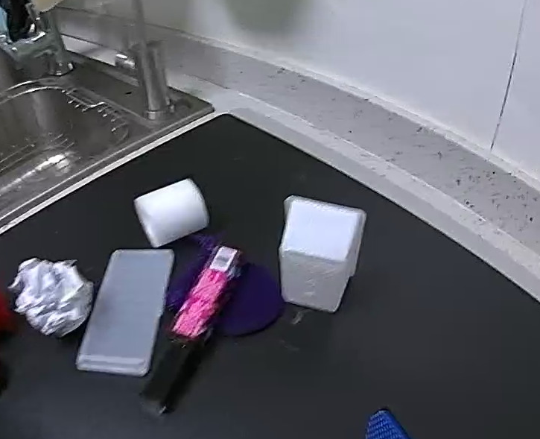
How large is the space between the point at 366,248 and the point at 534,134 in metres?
0.182

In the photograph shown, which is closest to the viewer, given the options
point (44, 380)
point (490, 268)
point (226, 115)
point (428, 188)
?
point (44, 380)

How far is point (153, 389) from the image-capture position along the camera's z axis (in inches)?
10.21

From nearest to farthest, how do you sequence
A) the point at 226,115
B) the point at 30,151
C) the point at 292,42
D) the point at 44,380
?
the point at 44,380 < the point at 292,42 < the point at 226,115 < the point at 30,151

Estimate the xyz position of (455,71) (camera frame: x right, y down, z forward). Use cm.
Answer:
(16.7, -13.3, 36.8)

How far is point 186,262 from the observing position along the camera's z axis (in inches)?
13.78

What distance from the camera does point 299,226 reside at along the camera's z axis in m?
0.285

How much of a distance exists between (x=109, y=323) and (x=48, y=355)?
0.052m

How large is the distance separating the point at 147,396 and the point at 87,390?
0.150 feet

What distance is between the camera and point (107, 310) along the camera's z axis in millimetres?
307

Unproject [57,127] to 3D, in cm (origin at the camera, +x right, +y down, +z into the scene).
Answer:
(-33.5, -16.0, 67.4)

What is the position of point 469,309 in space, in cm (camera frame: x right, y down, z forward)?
(15.7, 6.3, 32.7)

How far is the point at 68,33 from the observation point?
824 mm

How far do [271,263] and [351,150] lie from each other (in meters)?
0.185

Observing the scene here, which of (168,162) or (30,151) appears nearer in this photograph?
(168,162)

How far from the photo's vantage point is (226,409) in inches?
10.37

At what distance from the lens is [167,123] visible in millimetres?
514

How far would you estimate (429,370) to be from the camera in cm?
28.7

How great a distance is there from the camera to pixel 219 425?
10.06 inches

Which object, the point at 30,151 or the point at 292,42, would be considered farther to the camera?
the point at 30,151

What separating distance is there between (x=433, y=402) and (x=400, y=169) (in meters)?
0.249

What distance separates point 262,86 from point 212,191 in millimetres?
184

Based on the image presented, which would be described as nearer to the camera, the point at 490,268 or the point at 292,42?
the point at 490,268
